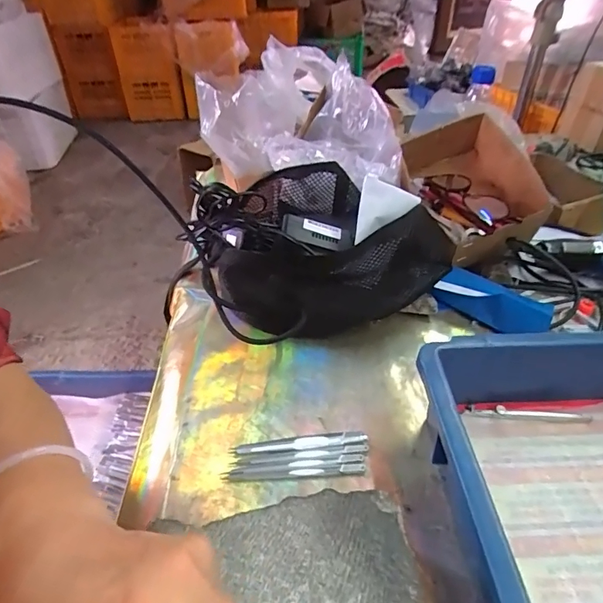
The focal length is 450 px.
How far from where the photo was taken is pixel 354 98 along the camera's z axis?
0.539m

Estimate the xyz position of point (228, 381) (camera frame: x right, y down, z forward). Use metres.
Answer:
(-0.068, 0.075, 0.415)

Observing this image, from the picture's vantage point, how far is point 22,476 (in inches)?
8.98

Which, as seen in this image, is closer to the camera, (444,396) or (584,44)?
(444,396)

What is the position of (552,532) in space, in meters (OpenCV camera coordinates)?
(0.170, 0.156, 0.302)

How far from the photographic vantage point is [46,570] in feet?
0.566

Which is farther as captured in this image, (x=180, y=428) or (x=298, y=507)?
(x=180, y=428)

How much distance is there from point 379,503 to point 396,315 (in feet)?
0.789

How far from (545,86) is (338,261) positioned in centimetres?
113.8

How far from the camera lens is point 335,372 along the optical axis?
421 mm

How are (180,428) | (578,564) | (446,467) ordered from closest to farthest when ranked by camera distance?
(578,564), (446,467), (180,428)

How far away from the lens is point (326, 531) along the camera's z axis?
25.3 centimetres

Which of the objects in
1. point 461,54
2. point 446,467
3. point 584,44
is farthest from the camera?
point 461,54

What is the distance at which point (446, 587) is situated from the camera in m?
0.283

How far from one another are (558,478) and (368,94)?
1.430ft

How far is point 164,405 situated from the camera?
40.3 centimetres

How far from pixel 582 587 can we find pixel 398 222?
11.72 inches

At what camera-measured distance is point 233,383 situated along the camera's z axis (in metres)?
0.412

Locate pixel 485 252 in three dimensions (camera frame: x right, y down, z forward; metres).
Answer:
(0.205, -0.055, 0.498)

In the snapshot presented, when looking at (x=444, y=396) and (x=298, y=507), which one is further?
(x=444, y=396)

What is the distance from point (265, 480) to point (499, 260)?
0.358 m

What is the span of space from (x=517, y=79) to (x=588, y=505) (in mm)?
1214

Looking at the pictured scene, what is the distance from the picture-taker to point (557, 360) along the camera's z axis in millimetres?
350
